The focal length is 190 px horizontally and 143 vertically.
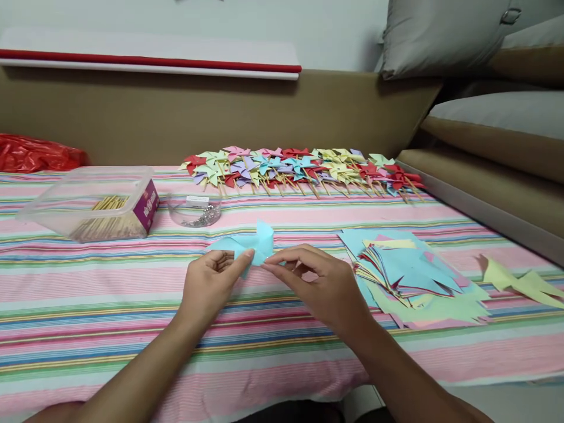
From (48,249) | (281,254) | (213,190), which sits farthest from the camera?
(213,190)

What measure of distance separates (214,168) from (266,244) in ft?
1.345

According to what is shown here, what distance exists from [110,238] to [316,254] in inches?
15.44

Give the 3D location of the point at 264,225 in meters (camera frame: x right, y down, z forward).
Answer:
(-0.028, 0.028, 0.279)

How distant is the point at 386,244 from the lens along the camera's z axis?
1.404ft

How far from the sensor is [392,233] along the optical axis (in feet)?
1.545

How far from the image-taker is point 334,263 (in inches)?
8.01

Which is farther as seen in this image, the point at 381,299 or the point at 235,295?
the point at 381,299

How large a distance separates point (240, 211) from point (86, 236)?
0.320m

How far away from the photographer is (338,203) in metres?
0.549

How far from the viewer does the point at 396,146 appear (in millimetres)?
814

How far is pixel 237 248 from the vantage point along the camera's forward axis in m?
0.251

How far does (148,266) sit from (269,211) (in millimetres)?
291

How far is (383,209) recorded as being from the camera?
0.543 metres

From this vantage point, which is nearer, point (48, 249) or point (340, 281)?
point (340, 281)

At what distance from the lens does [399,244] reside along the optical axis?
17.03 inches

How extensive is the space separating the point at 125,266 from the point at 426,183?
2.687 feet

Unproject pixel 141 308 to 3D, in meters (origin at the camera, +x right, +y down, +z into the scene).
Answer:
(-0.203, 0.186, 0.239)

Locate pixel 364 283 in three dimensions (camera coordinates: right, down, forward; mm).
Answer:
(133, 162, 345)

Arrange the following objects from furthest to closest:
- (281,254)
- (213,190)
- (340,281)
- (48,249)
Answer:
(213,190), (48,249), (281,254), (340,281)

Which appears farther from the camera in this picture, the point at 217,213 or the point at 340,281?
the point at 217,213

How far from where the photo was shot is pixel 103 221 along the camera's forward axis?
13.33 inches

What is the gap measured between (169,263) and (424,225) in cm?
58.4
